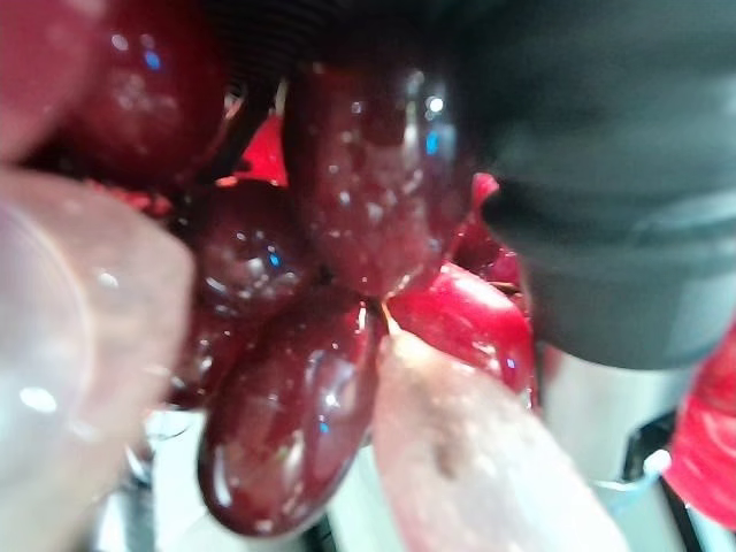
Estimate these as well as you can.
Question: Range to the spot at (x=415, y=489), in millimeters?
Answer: The distance between the lens and the spot at (x=415, y=489) is 62 mm.

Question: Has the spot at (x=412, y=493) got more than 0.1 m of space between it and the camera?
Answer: no

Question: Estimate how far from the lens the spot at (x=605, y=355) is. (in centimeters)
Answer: The spot at (x=605, y=355) sits 8.0 cm from the camera.

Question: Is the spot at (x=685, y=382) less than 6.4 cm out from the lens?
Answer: no

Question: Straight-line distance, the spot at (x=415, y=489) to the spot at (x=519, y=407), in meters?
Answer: Straight-line distance, the spot at (x=415, y=489) to the spot at (x=519, y=407): 0.025 m.

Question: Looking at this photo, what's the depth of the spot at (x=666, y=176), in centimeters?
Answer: From the lens, the spot at (x=666, y=176) is about 5.2 cm away.

